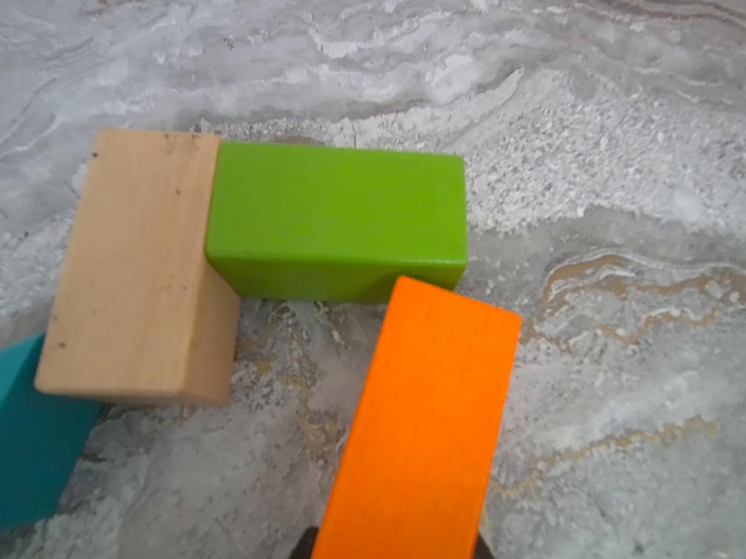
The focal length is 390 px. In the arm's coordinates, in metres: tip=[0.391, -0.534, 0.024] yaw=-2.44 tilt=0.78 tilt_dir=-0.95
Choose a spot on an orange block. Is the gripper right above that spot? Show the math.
Orange block: at (420, 447)
Where the gripper would land: (390, 539)
Offset right in the image ≈ 0.004 m
Offset up in the image ≈ 0.020 m
Image right, in the arm's axes = (cos(yaw), sin(yaw)) = (cos(-2.44), sin(-2.44)) = (-0.764, -0.645)
Image up, in the arm's axes = (-sin(yaw), cos(yaw)) = (0.645, -0.764)
Move = offset right × image right + offset up × image up = 0.004 × (-0.764, -0.645) + 0.020 × (0.645, -0.764) = (0.010, -0.018) m
Target = tip + move = (0.391, -0.534) + (0.010, -0.018) = (0.401, -0.552) m
Length of the move = √(0.010² + (-0.018)²) = 0.021 m
Lined up (within 0.02 m)? 0.021 ≥ 0.02, so no
